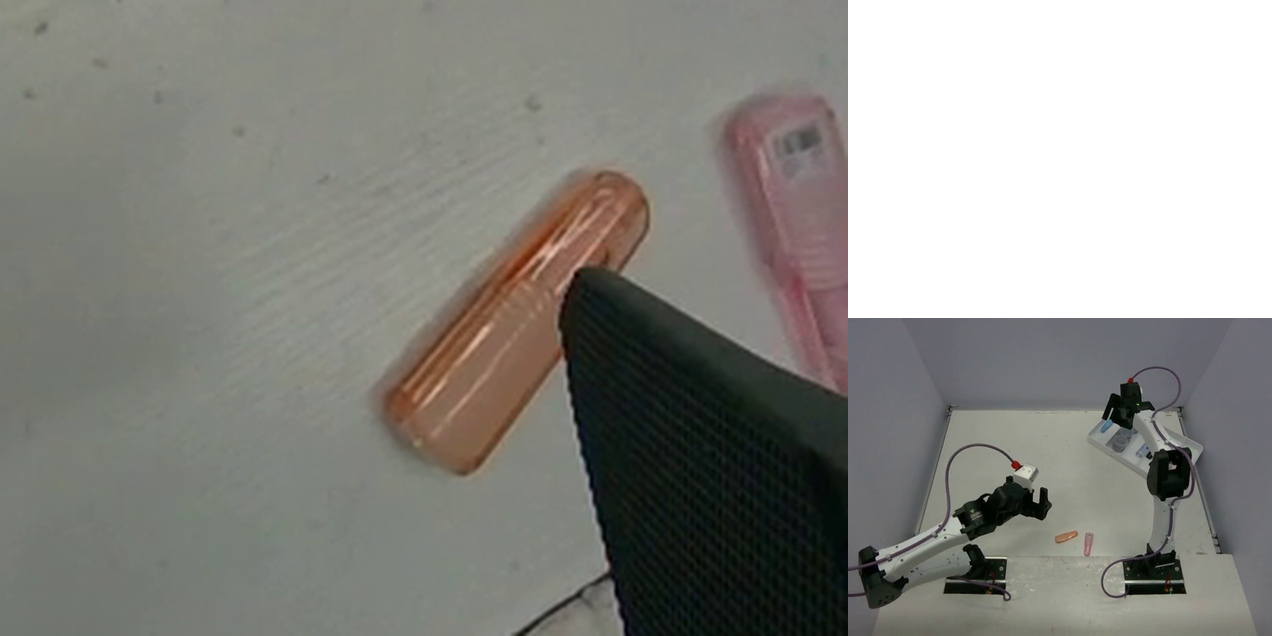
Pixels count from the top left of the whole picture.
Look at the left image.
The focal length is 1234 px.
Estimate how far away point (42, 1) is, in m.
0.28
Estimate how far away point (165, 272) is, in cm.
28.7
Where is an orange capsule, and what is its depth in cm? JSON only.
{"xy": [512, 366], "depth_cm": 29.1}
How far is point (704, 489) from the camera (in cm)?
10.8
